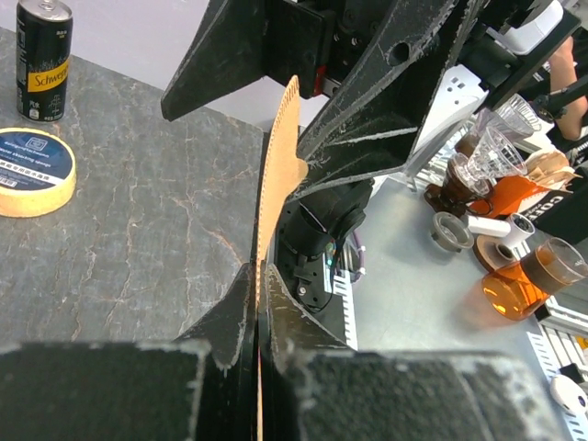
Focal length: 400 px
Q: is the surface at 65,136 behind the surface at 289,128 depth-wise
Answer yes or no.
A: Yes
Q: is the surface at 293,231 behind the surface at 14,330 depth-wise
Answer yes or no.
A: Yes
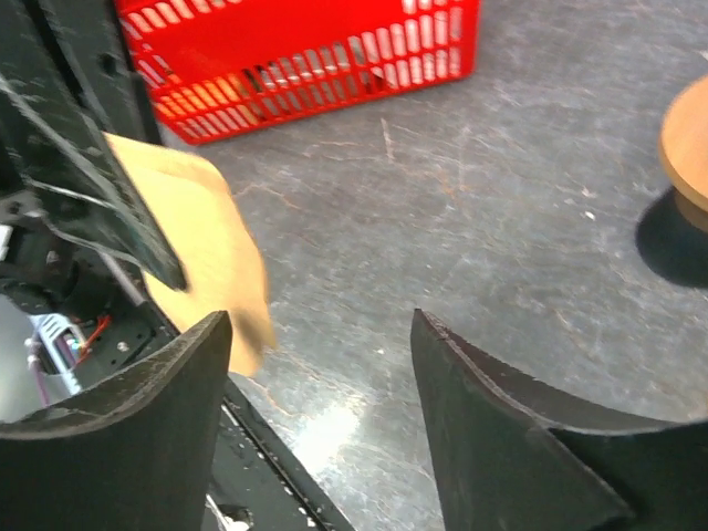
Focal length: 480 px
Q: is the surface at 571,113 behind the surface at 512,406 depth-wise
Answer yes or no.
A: Yes
